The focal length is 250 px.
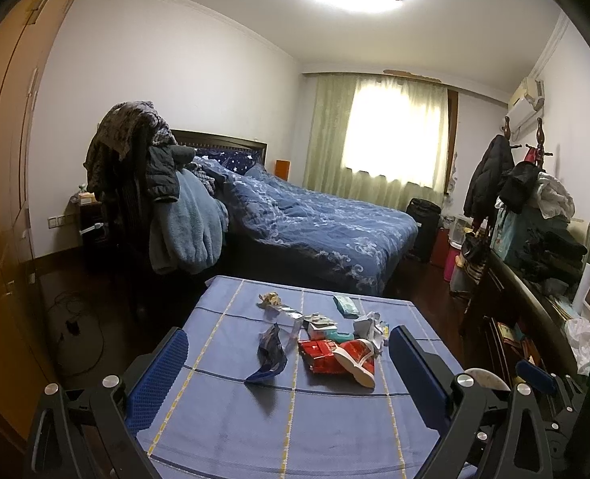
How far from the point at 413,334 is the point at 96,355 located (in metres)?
1.22

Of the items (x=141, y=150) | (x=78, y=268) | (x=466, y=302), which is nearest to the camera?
(x=141, y=150)

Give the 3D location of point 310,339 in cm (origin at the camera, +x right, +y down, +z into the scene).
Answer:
(3.0, 19.2, 44.5)

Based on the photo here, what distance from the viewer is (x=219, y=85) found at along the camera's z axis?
2.26 meters

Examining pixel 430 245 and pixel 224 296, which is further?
pixel 430 245

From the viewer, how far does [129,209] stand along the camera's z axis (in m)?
0.81

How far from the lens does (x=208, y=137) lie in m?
2.34

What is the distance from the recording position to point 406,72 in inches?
101.47

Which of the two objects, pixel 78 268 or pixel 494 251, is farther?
pixel 78 268

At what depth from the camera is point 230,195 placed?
1.01 metres

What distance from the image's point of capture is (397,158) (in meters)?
3.04

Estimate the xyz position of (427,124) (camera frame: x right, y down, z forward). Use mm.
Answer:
(1784, -1582, 2700)

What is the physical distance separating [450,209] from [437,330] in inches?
78.47

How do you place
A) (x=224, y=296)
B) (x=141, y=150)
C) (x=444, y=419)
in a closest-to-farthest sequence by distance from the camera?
1. (x=444, y=419)
2. (x=224, y=296)
3. (x=141, y=150)

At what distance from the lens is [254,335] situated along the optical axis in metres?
0.43

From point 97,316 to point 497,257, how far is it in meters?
2.29

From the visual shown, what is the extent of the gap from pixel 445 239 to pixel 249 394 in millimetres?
2987

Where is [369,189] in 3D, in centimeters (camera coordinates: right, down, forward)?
(104.4, -70.9, 331.5)

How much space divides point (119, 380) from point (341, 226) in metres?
1.07

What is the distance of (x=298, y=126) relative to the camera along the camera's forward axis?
365.9 centimetres

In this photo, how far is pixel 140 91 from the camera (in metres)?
1.55

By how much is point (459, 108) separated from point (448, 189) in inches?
46.85

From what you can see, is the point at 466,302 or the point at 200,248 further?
the point at 466,302
